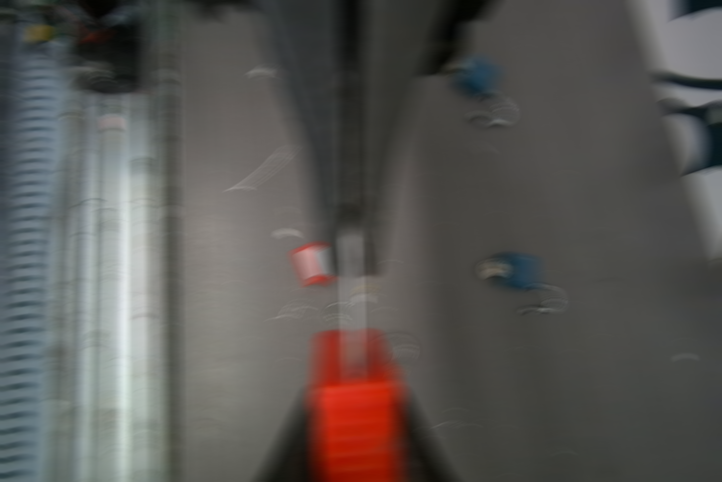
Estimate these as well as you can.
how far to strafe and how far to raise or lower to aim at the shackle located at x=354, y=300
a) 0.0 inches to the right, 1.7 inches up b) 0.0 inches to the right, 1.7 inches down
a) 0.0 inches to the right, 1.7 inches up
